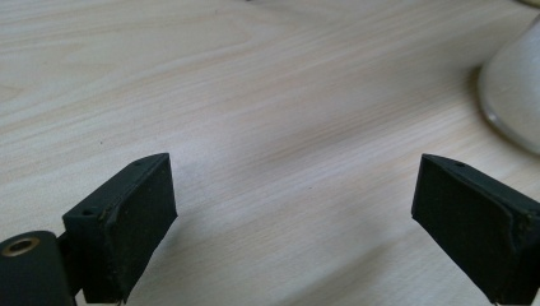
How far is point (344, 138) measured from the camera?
0.132m

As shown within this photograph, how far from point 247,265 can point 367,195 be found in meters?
0.058

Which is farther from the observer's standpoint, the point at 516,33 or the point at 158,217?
the point at 516,33

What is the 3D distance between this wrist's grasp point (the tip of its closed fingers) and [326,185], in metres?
0.017

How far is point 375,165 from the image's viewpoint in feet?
0.414

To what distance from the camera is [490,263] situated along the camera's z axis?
0.066 meters

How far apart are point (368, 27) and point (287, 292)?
0.160m

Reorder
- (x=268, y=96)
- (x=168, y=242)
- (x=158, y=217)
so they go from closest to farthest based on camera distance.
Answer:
1. (x=158, y=217)
2. (x=168, y=242)
3. (x=268, y=96)

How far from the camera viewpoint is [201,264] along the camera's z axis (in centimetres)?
10.1

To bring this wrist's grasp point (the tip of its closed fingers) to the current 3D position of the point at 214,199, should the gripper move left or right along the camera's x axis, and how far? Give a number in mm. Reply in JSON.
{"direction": "left", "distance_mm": 32}

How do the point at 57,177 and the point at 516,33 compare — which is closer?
the point at 57,177

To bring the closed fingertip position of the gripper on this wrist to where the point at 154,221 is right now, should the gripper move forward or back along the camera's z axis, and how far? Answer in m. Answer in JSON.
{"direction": "back", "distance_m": 0.034}

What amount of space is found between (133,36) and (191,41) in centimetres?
3.3

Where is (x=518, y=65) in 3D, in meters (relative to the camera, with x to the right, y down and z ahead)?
(0.109, -0.038, 0.120)

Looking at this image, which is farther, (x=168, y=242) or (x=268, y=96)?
(x=268, y=96)

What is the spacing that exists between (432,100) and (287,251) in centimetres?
11.3

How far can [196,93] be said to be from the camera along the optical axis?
0.454 feet

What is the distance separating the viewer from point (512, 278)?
61mm

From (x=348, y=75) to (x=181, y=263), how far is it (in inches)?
4.85

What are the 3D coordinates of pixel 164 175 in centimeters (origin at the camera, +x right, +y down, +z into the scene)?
(-3.3, 0.7, 8.6)

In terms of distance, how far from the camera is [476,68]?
16.4cm

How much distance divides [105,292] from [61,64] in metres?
0.130

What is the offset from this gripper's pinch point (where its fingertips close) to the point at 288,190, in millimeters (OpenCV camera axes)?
(-2, 8, 4)

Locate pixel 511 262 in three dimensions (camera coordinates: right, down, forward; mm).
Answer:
(53, 24, 61)

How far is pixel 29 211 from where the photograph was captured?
0.105 m

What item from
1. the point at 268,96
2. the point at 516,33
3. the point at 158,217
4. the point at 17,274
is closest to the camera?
the point at 17,274

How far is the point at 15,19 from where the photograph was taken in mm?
154
